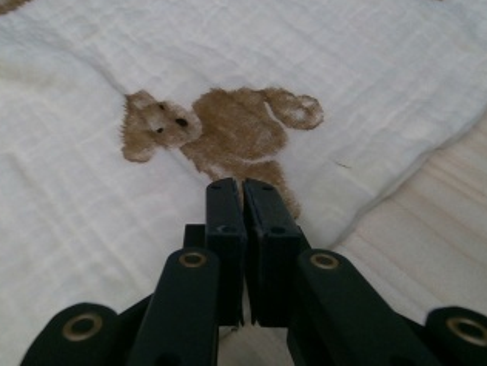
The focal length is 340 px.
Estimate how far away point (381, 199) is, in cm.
12.0
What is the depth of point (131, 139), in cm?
13.3
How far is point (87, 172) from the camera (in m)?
0.128
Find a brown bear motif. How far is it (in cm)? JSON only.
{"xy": [228, 135], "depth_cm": 13.2}
